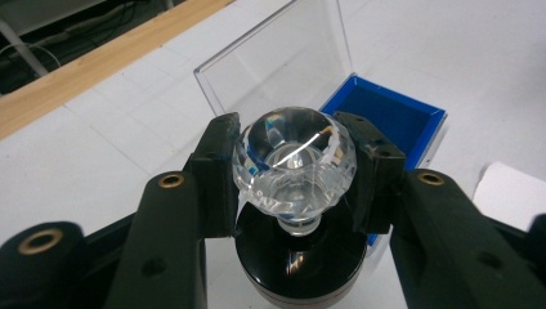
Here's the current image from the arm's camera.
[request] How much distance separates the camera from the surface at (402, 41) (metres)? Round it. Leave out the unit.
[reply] 0.31
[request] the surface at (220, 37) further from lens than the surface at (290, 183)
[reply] Yes.
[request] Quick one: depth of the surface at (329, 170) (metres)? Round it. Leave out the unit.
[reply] 0.08
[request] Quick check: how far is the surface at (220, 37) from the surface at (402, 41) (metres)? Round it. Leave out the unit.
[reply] 0.21
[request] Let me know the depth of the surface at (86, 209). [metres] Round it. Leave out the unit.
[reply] 0.20
